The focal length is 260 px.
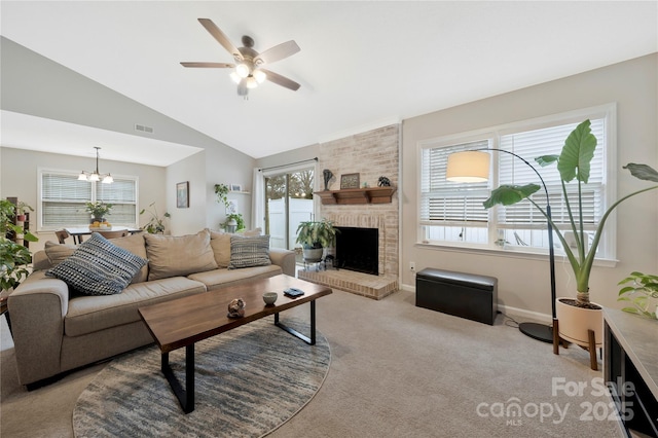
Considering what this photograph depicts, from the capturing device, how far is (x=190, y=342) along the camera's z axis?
142cm

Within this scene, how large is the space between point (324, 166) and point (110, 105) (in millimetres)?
3683

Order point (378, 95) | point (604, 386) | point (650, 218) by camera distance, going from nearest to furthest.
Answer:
point (604, 386) < point (650, 218) < point (378, 95)

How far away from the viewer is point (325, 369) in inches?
73.4

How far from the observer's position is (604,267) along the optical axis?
7.91ft

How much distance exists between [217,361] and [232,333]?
425 millimetres

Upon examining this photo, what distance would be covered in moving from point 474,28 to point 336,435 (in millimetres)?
3119

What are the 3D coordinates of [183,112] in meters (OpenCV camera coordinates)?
(-2.64, -1.93, 4.66)

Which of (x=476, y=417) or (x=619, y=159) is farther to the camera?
(x=619, y=159)

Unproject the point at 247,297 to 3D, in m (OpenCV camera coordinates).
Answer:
(-0.65, 0.63, 2.05)

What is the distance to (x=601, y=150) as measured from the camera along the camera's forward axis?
2.43 meters

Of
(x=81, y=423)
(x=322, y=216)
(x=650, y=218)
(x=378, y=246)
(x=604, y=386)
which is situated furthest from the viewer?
(x=322, y=216)

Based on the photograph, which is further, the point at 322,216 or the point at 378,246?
the point at 322,216

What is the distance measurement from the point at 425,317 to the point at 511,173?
1.89m

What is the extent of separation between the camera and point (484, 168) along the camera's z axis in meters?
2.54

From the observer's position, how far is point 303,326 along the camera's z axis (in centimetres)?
254

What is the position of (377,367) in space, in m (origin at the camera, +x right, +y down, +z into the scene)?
(0.36, 1.10, 1.91)

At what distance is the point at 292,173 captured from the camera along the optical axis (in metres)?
5.56

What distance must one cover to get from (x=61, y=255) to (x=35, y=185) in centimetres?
478

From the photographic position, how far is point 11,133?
418cm

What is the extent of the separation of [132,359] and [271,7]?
3181mm

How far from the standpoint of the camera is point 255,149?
5789 mm

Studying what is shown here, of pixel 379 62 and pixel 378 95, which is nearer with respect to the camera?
pixel 379 62
